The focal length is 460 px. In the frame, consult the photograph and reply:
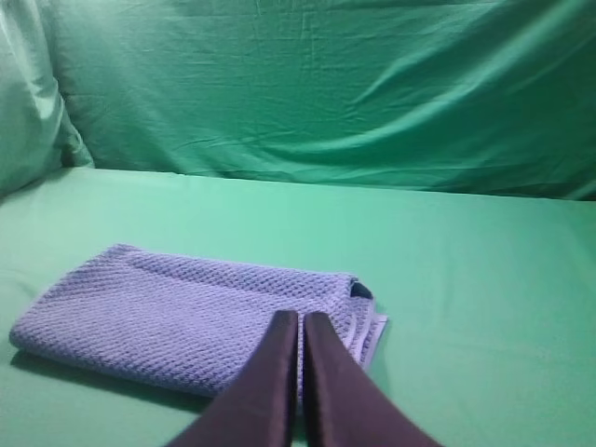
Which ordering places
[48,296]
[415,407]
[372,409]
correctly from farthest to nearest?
1. [48,296]
2. [415,407]
3. [372,409]

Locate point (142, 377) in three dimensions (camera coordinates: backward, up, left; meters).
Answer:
(-0.481, -0.173, 0.162)

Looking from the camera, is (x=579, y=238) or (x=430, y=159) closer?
(x=579, y=238)

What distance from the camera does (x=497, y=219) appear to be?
27.57 inches

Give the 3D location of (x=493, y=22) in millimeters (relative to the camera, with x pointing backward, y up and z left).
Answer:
(-676, 276, -285)

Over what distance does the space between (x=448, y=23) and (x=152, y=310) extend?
0.588m

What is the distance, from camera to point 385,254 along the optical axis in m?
0.653

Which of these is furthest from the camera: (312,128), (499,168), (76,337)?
(312,128)

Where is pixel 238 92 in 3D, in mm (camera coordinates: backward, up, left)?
(-890, 231, 115)

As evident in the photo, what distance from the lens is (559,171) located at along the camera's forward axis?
74.7 cm

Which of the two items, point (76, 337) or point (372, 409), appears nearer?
point (372, 409)

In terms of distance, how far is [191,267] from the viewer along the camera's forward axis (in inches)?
24.29

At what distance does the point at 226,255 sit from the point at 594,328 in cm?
47.3

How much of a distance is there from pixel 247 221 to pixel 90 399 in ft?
1.210

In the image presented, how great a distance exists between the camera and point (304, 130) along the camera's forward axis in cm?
87.8

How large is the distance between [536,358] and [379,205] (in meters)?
0.364

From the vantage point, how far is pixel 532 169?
0.760m

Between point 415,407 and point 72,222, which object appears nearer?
point 415,407

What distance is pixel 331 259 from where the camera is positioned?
65.6 cm

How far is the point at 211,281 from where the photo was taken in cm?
59.8

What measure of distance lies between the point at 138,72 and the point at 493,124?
2.257 feet

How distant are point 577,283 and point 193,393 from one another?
46.2 centimetres

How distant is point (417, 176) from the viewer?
0.835m
